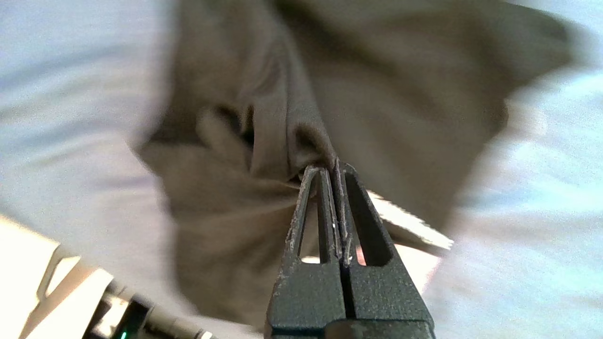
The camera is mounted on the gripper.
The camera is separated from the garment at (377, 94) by 207 millimeters.
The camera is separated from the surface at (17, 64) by 218 millimeters.
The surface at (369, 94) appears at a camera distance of 207 millimeters.
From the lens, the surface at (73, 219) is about 249 millimeters away.
